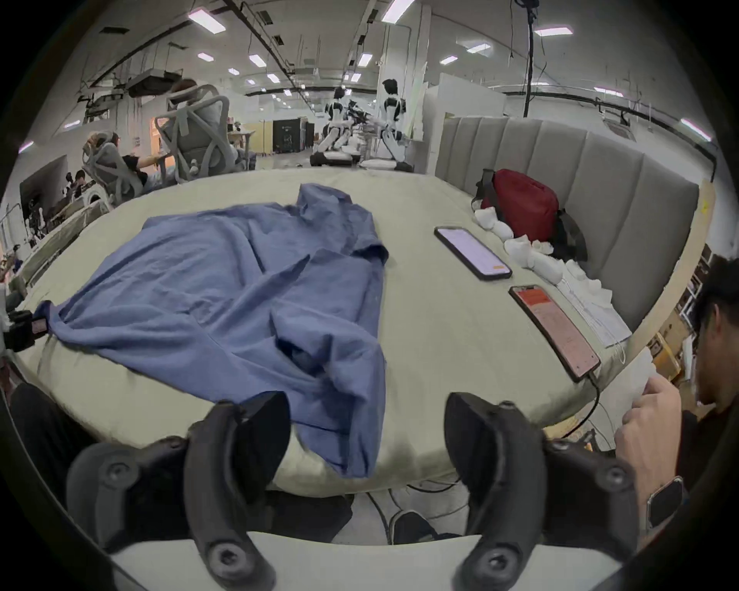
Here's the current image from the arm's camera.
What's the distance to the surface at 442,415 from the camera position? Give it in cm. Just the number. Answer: 14.2
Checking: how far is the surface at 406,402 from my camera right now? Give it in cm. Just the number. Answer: 15.0
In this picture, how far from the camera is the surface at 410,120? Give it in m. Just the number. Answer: 2.518
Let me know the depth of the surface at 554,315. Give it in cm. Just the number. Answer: 23.3
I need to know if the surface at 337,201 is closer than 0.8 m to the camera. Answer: yes
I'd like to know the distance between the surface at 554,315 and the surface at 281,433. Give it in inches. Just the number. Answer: 13.2
